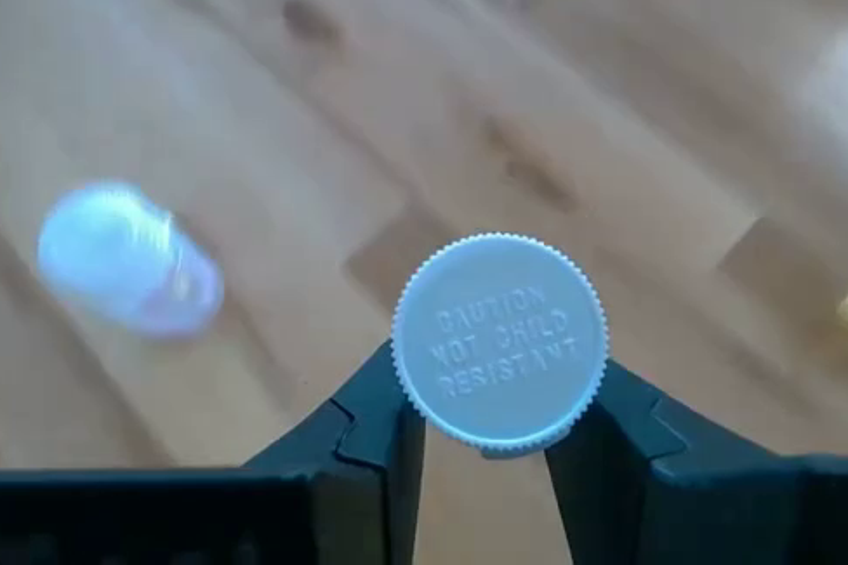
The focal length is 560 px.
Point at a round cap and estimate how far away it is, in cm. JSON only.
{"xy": [501, 324], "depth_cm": 6.9}
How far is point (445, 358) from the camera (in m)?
0.07
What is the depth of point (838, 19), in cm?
24.7
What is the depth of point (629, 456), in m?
0.06
